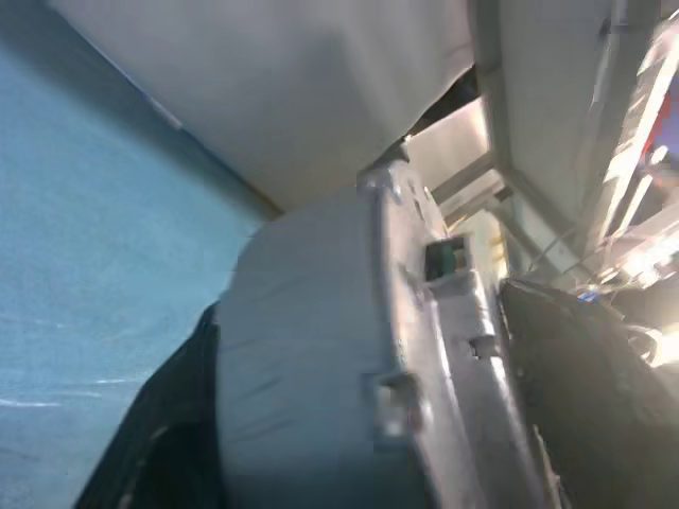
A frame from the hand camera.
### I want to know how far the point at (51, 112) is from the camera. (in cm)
About 31.2cm from the camera.

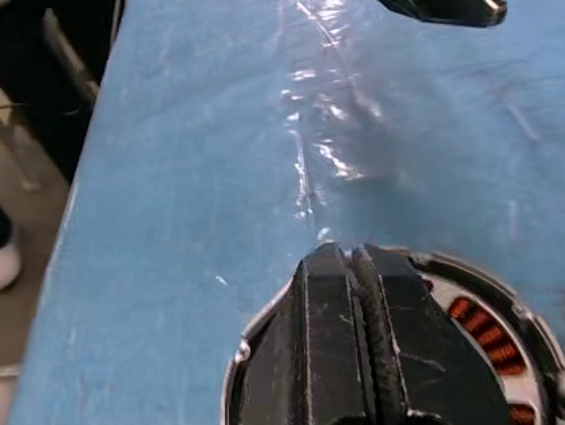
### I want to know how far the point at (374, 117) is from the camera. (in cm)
About 27.8cm from the camera.

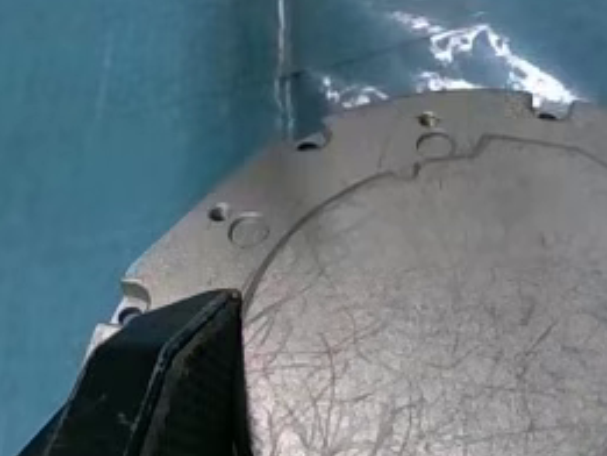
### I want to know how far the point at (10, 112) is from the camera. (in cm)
About 23.3cm from the camera.

